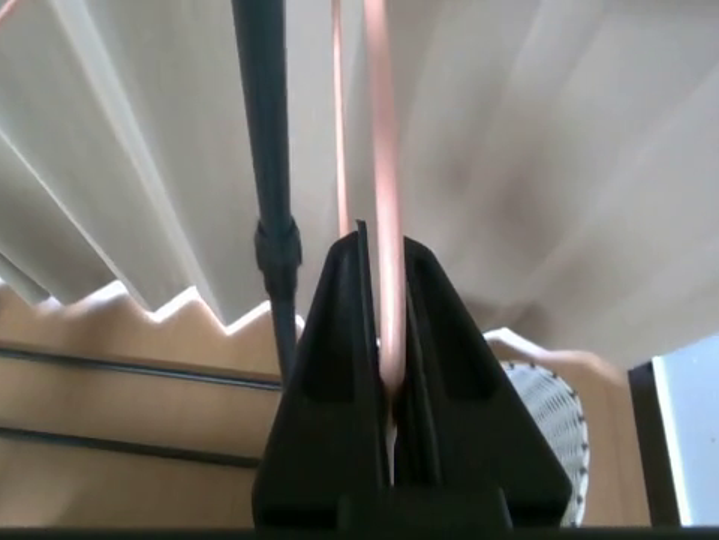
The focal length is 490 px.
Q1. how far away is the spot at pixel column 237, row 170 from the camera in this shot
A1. ~26.3 in

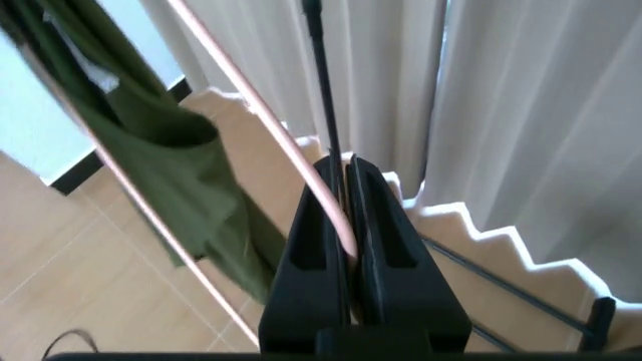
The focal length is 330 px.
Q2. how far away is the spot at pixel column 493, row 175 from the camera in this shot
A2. ~33.8 in

